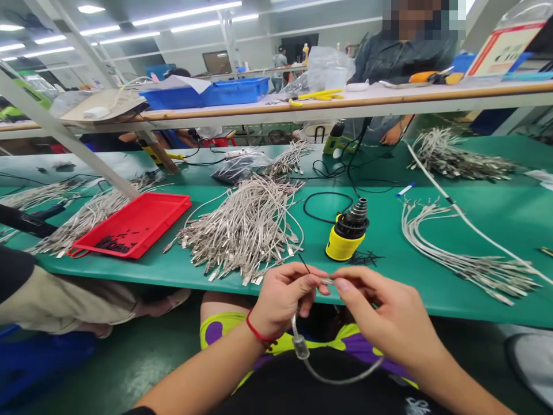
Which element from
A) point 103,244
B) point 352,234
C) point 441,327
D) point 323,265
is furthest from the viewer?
point 441,327

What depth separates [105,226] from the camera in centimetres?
69.6

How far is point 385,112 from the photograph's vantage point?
0.435 metres

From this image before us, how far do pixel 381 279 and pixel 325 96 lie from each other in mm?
536

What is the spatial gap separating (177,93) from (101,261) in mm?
766

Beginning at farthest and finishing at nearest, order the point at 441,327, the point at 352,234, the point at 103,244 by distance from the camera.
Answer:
the point at 441,327, the point at 103,244, the point at 352,234

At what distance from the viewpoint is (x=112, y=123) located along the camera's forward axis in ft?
1.606

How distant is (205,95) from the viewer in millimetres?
492

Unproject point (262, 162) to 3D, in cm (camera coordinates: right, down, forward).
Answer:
(-8.1, -32.7, 99.0)

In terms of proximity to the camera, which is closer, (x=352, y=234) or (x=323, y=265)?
(x=352, y=234)

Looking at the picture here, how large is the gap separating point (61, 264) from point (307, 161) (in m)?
1.241

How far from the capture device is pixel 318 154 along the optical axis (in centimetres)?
115.2

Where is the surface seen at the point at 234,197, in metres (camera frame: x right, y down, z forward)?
(-0.158, -0.051, 0.673)

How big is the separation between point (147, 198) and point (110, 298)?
0.615m

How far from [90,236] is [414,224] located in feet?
3.821

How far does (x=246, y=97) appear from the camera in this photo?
50.7 cm

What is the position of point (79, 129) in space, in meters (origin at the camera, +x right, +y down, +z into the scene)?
(-0.633, -0.330, 0.551)

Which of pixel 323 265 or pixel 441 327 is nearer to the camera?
pixel 323 265

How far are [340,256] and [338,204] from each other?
30.4 cm

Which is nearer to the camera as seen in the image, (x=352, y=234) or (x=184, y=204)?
(x=352, y=234)

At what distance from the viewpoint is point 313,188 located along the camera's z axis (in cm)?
83.8

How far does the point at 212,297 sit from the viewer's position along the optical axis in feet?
1.950

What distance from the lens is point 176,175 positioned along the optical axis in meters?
1.051
